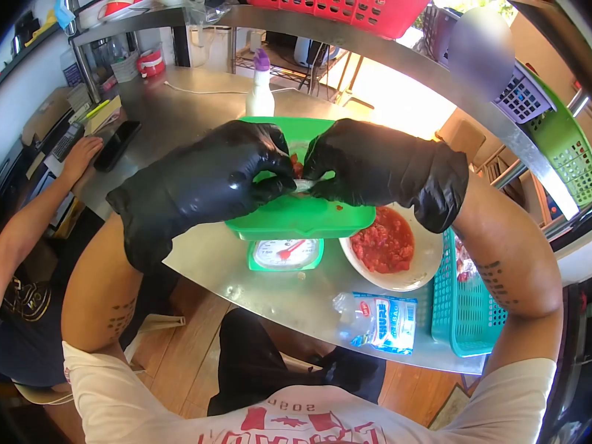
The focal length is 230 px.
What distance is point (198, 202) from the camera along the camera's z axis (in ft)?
0.481

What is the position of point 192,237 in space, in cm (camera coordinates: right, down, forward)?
(-19.1, 2.7, 39.2)

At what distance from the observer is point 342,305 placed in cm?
36.0

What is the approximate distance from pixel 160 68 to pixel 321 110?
2.208 feet

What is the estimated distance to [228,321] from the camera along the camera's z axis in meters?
0.612

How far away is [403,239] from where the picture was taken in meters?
0.418

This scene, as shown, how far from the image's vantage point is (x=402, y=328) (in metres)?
0.340

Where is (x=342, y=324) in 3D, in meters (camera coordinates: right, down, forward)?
(0.080, 0.176, 0.359)

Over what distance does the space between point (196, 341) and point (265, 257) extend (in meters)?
0.945

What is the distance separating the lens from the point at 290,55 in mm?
911

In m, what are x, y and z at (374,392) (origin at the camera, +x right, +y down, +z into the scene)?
(0.211, 0.465, 0.462)

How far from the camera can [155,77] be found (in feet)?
2.055

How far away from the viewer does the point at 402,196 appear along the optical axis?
0.514ft

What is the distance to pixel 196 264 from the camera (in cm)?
37.7
